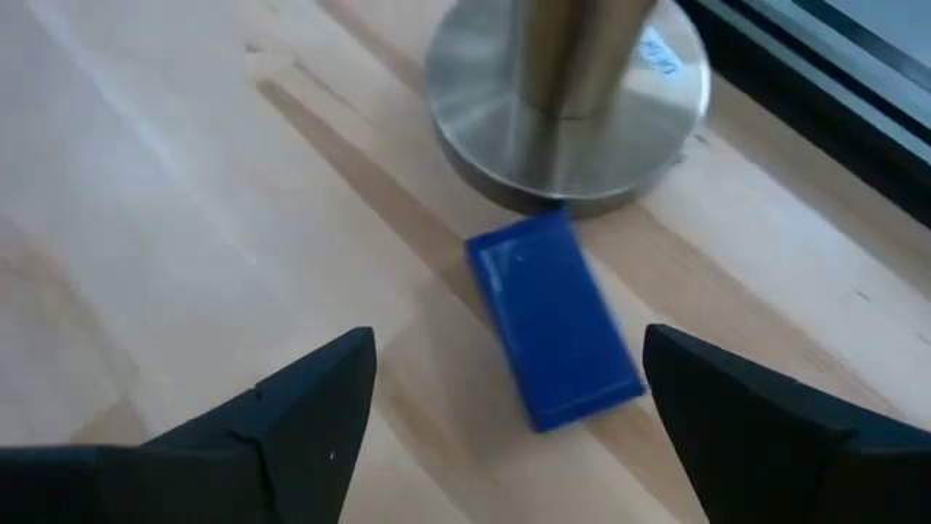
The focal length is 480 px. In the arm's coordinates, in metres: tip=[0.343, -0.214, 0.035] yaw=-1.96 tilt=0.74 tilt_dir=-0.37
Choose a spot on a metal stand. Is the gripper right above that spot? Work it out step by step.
Metal stand: pixel (570, 108)
Going straight down, the gripper lands at: (515, 361)
Gap right in the picture ~ 0.020 m
Gap up in the picture ~ 0.078 m
Picture right, in the arm's axes = (cos(yaw), sin(yaw)) = (cos(-1.96), sin(-1.96)) = (-0.379, -0.925)
Picture up, in the arm's axes = (-sin(yaw), cos(yaw)) = (0.925, -0.379)
Move = gap right * picture right + gap up * picture up = 0.020 * (-0.379, -0.925) + 0.078 * (0.925, -0.379) = (0.065, -0.048) m
Target = tip + move = (0.343, -0.214) + (0.065, -0.048) = (0.408, -0.262) m
Distance to move = sqrt(0.065**2 + (-0.048)**2) = 0.081 m
Lined up (within 0.02 m)? 0.081 >= 0.02, so no
